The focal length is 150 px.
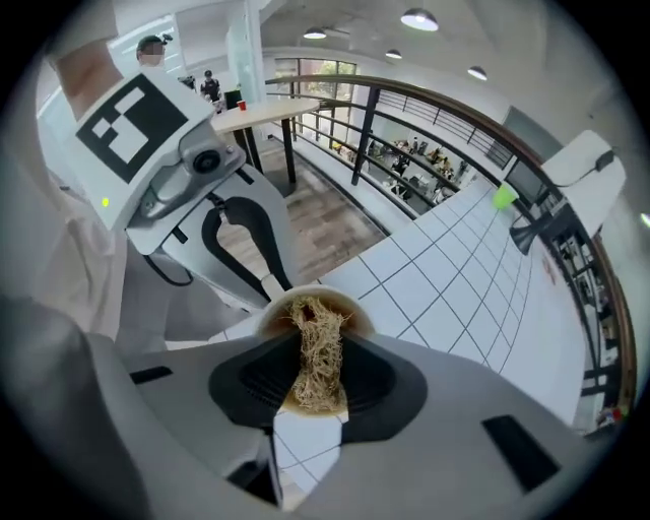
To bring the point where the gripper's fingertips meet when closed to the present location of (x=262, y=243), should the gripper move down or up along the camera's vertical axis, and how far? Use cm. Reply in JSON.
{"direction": "up", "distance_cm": 6.4}

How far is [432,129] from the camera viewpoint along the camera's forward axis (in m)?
2.514

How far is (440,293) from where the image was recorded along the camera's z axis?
0.627 feet

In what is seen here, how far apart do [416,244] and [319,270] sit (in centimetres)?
79.3

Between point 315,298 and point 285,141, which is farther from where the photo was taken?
point 285,141

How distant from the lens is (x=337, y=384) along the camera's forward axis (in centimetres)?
8.4

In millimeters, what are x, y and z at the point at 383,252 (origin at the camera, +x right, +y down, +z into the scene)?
(88, -4, 224)

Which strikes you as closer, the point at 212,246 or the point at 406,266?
the point at 212,246

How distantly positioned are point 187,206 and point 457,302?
1.082ft

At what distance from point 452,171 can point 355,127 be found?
144.12 inches

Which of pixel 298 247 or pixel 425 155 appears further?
pixel 425 155

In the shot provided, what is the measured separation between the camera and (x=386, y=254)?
223 mm

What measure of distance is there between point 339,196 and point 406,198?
148.6 cm

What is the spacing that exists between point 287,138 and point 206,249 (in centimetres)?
127.7

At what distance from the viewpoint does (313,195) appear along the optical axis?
1.301 meters

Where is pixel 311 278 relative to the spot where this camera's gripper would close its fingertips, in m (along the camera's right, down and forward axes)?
(-0.085, 0.102, 0.862)

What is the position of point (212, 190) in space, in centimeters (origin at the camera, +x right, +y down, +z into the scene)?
(-8.3, -4.8, 9.3)

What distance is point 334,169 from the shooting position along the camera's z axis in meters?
1.315

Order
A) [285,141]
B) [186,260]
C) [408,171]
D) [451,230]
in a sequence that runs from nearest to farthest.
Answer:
[186,260]
[451,230]
[285,141]
[408,171]

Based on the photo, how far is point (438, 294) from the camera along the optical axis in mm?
190

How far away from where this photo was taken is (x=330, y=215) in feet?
3.917

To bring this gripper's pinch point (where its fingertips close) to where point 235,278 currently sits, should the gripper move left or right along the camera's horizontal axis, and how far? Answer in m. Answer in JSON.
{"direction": "left", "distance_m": 0.061}

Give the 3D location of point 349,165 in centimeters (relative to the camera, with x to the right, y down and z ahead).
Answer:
(21.1, -78.1, 120.9)

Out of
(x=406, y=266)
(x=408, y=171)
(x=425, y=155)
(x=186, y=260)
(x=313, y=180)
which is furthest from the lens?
(x=425, y=155)

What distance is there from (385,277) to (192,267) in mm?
213

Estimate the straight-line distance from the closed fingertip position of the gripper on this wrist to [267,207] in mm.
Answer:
101

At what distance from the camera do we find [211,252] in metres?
0.095
